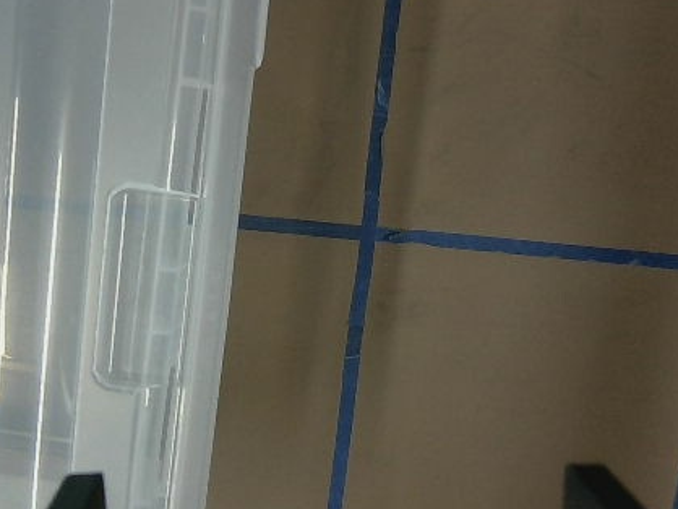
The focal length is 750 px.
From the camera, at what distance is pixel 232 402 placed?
510 millimetres

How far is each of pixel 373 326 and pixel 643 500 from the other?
22.4cm

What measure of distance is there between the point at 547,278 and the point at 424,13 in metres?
0.189

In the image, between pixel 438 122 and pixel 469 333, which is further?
pixel 469 333

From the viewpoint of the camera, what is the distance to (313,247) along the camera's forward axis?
1.612ft

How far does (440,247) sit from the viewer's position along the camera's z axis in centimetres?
49.8

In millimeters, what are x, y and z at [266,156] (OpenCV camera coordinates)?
(-46, -63, 477)

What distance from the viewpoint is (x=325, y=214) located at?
1.600 feet

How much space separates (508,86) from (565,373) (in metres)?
0.195

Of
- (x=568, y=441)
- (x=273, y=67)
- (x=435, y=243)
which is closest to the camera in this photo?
(x=273, y=67)

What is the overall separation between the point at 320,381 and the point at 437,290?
0.323 feet

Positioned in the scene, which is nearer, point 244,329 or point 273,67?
point 273,67

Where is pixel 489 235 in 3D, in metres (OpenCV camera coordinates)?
(0.097, -0.012, 0.499)

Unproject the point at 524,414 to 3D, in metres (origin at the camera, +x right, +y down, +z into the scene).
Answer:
(0.124, 0.107, 0.527)

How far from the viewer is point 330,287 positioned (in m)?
0.498

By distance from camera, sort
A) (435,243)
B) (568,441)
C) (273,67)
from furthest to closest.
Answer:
(568,441)
(435,243)
(273,67)

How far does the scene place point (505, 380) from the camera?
520 millimetres

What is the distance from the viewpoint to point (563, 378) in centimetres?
52.3

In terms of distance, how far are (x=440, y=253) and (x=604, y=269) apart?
0.353 ft

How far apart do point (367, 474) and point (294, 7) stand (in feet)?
1.029

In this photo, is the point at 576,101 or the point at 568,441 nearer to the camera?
the point at 576,101

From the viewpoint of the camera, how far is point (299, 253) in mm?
491

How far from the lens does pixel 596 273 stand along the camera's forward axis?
0.510 meters
